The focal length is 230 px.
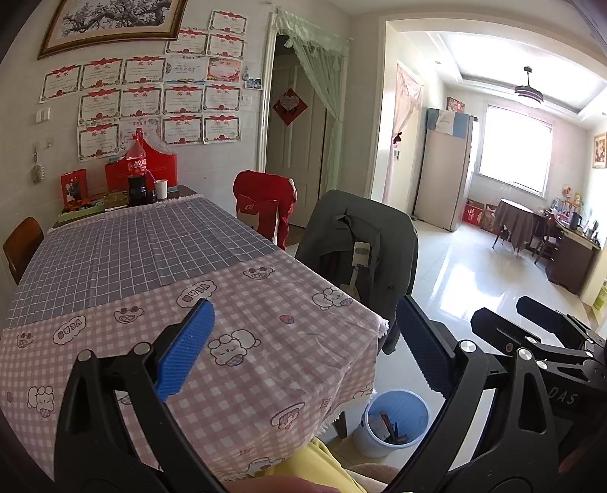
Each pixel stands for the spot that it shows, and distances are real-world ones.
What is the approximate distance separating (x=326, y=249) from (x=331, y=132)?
1601mm

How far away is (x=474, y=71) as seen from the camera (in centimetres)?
244.7

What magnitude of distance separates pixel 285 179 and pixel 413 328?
110.1cm

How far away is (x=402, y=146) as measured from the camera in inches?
97.74

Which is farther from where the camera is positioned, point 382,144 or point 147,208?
point 382,144

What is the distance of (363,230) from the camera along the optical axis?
0.894 m

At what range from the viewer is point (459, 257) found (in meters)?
2.279

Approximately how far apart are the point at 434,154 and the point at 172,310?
11.819 ft

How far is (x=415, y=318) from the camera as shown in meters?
0.092

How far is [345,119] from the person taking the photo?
6.922ft

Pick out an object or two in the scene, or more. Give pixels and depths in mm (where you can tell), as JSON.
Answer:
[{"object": "cola bottle", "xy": [137, 170], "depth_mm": 840}, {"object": "pink checked tablecloth", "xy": [247, 322], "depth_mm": 369}, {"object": "light blue trash bin", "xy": [390, 422]}, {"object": "grey jacket", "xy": [390, 246], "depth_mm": 781}, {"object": "red cover", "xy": [265, 204], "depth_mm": 1145}]

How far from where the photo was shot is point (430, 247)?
2.451 metres

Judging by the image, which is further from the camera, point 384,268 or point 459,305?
point 459,305

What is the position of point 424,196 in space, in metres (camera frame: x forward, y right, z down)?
(3.210, 1.818, -0.577)

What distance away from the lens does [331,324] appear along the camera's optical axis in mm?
382

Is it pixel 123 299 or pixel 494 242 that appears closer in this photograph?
pixel 123 299

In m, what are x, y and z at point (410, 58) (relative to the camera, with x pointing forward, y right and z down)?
(2.048, 1.296, -2.145)

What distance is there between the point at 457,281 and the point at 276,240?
1744 mm
